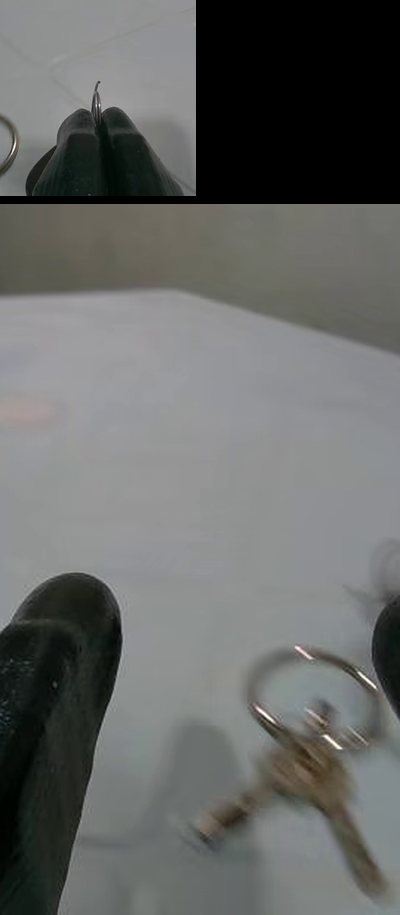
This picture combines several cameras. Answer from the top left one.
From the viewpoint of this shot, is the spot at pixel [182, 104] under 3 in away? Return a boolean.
False
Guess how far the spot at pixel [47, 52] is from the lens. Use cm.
Roughly 17.8 cm.
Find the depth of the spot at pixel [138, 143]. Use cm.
Roughly 7.2 cm.
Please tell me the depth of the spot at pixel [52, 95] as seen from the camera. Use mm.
Roughly 151 mm.
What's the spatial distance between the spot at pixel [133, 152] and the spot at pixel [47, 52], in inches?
Roughly 4.9 in.
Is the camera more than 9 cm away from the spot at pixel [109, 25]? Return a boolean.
True
